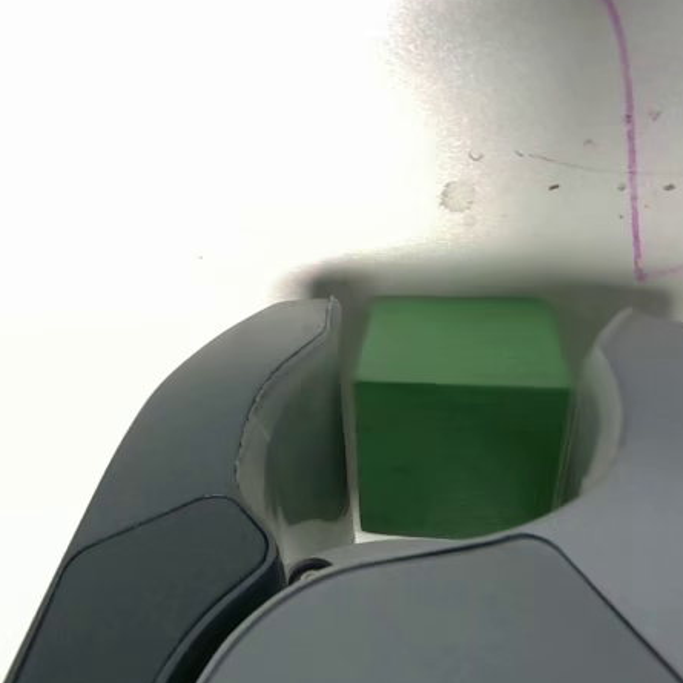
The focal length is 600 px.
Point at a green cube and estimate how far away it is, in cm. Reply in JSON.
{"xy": [462, 378], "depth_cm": 10.8}
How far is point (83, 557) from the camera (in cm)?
7.0
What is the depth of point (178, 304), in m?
0.156
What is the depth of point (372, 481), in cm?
11.8
